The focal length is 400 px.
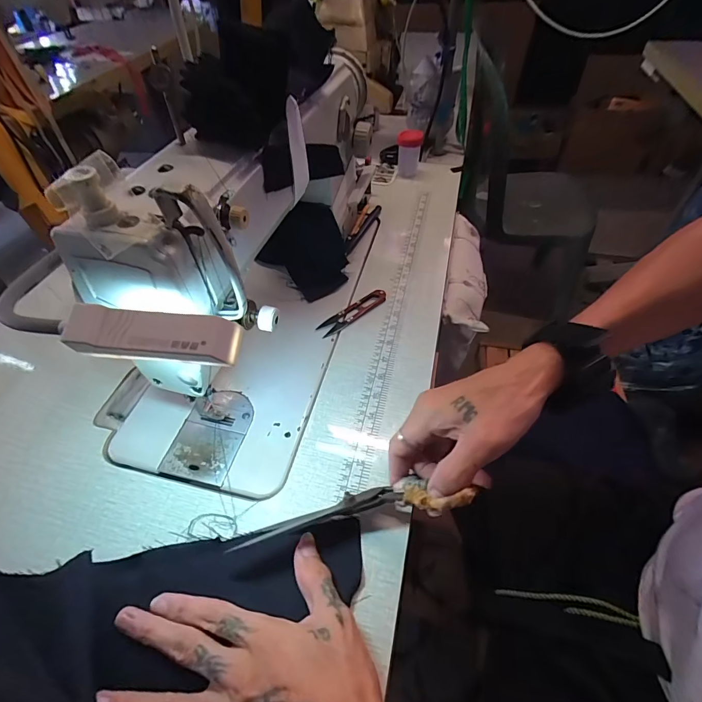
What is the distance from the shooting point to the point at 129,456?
1.221ft

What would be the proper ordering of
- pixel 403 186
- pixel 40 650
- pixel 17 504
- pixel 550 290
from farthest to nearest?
pixel 550 290 → pixel 403 186 → pixel 17 504 → pixel 40 650

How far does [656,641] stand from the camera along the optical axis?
373 mm

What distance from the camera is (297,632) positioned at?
0.255 meters

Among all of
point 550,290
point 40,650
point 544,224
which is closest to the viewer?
point 40,650

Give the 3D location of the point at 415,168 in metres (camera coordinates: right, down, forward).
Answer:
(0.119, -0.335, 0.733)

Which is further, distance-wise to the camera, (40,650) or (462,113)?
(462,113)

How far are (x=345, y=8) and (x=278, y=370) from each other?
0.857 m

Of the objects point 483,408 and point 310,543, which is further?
point 310,543

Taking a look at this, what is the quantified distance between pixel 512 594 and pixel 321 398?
0.329 meters

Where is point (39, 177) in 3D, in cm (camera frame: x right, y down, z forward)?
(-85.2, -47.6, 108.6)

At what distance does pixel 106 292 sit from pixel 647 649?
0.552 m

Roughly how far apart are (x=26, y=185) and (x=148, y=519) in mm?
1179

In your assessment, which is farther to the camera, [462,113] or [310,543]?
[462,113]

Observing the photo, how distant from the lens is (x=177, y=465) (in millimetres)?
363

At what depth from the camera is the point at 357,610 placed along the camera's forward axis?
28.7 centimetres

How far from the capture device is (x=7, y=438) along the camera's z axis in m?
0.388

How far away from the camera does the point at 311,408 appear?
0.405 meters

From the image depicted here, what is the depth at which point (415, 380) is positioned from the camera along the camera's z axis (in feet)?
1.405

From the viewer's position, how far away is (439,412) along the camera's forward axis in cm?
29.4

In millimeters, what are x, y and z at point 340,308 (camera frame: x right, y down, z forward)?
(-13, -54, 500)

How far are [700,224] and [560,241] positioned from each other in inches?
42.13

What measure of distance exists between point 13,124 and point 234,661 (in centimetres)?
132.3
